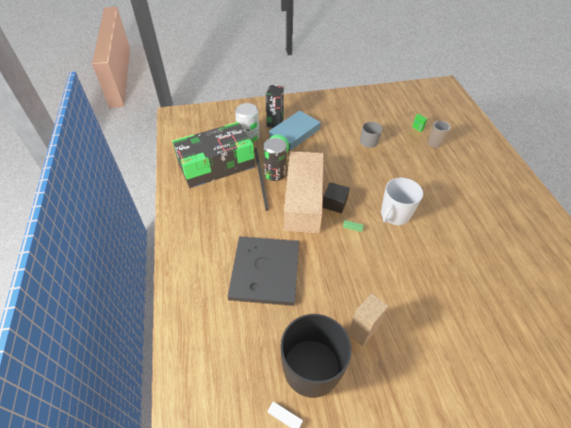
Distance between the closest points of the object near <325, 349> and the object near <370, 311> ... 5 cm
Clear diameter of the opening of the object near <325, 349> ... 13 cm
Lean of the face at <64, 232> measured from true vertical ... 0 deg
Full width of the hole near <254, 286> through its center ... 2 cm
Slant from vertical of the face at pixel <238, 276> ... 90 deg
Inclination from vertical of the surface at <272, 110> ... 0 deg
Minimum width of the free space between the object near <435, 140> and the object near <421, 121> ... 4 cm
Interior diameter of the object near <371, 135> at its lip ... 6 cm
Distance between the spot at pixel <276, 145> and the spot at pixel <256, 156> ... 15 cm
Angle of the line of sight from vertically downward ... 40 deg
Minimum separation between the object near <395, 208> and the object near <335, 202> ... 10 cm
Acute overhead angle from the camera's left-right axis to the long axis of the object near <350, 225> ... 16 deg
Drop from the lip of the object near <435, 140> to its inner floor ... 7 cm
